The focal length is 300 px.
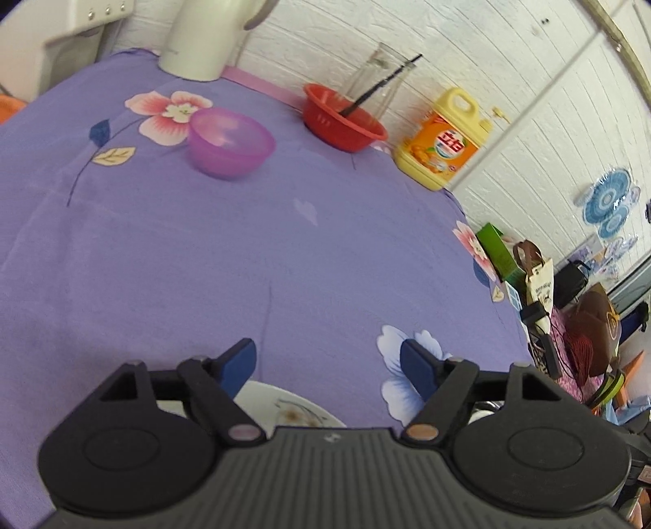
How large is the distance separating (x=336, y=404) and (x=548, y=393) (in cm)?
17.4

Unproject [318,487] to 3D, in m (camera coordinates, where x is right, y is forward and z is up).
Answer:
(-0.003, 0.044, -0.039)

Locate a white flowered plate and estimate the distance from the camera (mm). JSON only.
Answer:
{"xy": [284, 403], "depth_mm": 158}

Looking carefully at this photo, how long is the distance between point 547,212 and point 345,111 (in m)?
0.883

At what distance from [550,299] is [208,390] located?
1.185m

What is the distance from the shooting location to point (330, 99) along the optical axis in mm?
490

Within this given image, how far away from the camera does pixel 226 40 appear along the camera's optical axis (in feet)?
1.251

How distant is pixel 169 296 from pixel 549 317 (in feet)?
3.774

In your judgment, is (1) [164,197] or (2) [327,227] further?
(2) [327,227]

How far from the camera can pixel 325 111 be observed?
1.512 ft

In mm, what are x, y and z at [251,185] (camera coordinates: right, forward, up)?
(-94, 320, 95)

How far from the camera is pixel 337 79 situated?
56.7 cm

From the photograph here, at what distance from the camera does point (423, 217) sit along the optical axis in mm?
537

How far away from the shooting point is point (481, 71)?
54.9 cm

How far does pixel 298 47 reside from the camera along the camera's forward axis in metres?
0.501

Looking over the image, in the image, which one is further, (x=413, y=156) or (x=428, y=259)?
(x=413, y=156)

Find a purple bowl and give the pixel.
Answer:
(230, 143)

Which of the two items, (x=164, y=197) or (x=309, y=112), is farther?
(x=309, y=112)

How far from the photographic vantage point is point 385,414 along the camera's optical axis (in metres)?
0.235
